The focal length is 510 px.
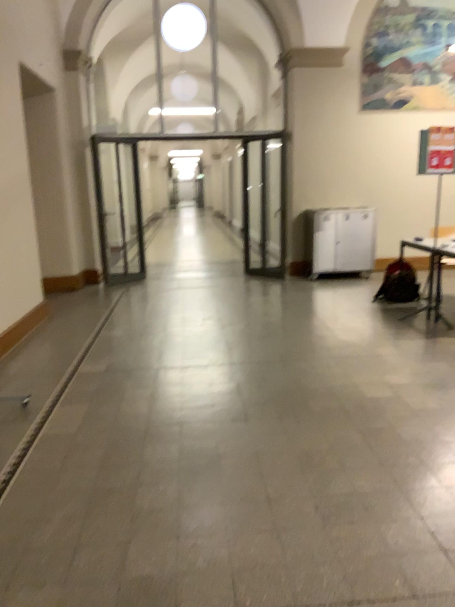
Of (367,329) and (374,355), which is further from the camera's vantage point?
(367,329)

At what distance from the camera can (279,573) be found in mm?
1827

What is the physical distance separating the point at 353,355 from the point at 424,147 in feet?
6.97

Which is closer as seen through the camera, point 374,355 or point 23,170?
point 374,355

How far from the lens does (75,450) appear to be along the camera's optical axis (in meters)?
2.74

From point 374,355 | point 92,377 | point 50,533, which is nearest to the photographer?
point 50,533

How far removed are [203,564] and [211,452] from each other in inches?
32.2

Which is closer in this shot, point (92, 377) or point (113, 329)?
point (92, 377)

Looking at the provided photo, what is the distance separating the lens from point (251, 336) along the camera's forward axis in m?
4.68

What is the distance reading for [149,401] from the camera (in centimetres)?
336

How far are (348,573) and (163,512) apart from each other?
0.80 metres

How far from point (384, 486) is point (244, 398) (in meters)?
1.20

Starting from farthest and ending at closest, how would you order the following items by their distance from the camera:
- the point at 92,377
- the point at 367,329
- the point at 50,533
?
the point at 367,329 > the point at 92,377 > the point at 50,533

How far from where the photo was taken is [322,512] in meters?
2.16

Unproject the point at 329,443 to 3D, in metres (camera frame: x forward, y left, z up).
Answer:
(2.74, -0.55, -0.79)

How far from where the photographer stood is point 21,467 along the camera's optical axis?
8.51 feet

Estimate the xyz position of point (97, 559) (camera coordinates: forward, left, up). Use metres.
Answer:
(1.93, 0.49, -1.00)

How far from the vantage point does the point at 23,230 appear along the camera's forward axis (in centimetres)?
476

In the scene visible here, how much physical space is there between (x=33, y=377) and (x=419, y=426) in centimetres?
274

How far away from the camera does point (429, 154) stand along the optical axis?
4.72 meters

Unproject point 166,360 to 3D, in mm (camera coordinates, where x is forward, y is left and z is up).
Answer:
(4129, 493, -517)

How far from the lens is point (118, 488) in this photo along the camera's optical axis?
2.38 meters

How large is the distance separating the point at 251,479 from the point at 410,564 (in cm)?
80
